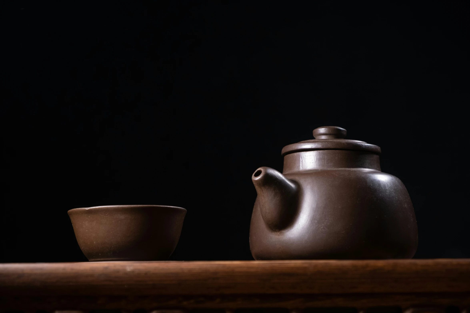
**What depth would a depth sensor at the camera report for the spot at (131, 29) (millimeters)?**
Somewhere near 590 mm.

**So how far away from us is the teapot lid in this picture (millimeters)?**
It's 437 mm away.

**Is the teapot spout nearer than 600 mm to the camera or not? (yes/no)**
Yes

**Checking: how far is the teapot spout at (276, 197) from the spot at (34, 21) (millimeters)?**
Straight line: 287 mm.

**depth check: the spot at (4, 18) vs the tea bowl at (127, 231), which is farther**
Looks like the spot at (4, 18).

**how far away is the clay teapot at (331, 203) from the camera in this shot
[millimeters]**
I'd say 407 mm.

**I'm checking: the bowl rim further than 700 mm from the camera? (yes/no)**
No

